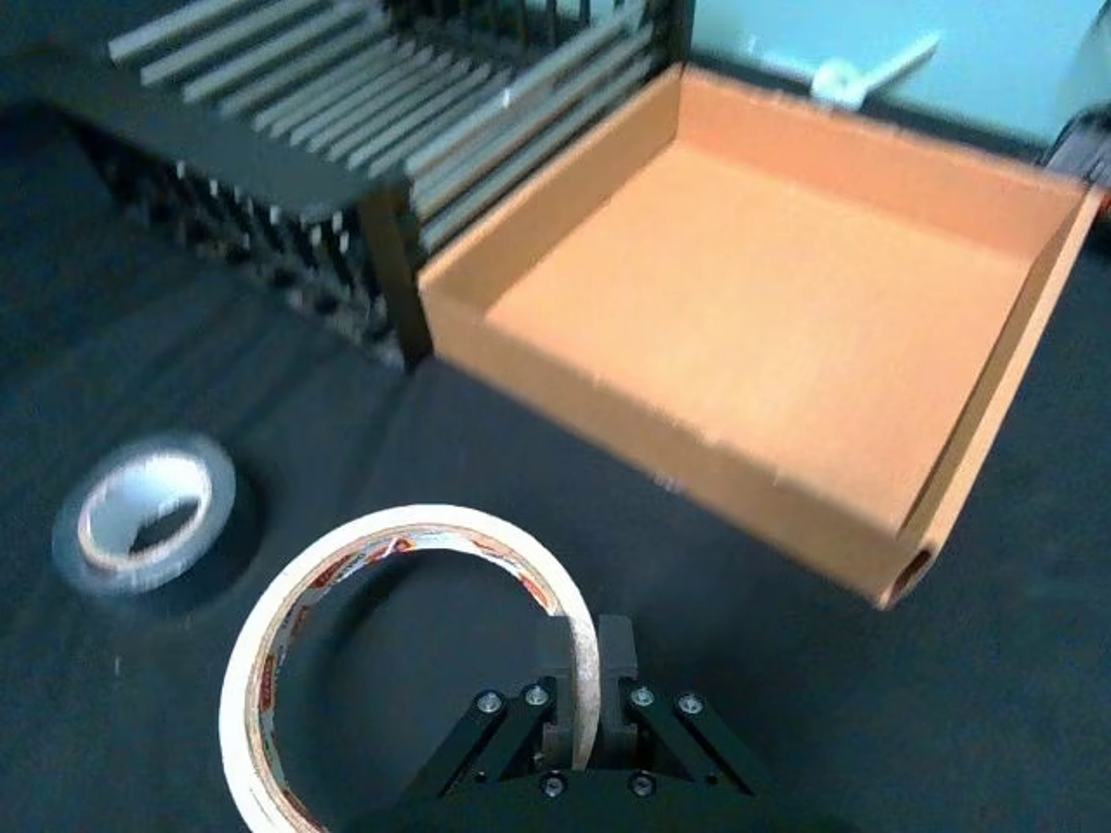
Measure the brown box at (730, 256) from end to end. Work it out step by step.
Real size ≈ 20.3 cm
Opposite edges: (556, 160), (1005, 410)
Apparent size = √((1005 − 556)² + (410 − 160)²) = 514 px
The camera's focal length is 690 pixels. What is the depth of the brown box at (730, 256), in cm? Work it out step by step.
Distance from the camera = focal length × real size / apparent size = 690 × 20.3 / 514 = 27.3 cm
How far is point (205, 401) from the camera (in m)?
0.284
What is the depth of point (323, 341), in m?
0.302
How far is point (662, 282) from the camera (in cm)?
31.1
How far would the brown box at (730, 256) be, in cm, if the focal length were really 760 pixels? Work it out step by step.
Distance from the camera = focal length × real size / apparent size = 760 × 20.3 / 514 = 30.0 cm
